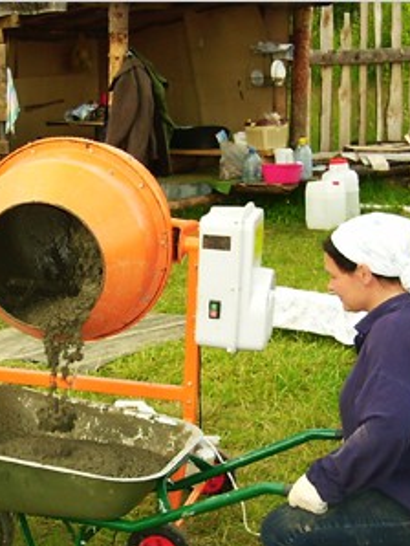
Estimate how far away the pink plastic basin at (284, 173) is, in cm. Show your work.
Opposite edges: (261, 173), (302, 173)
Actual size ≈ 33.1 cm
Apparent size = 302 - 261 = 41 px
Focal length ≈ 1090 px
Distance = focal length * actual size / apparent size = 1090 * 33.1 / 41 = 880.0 cm
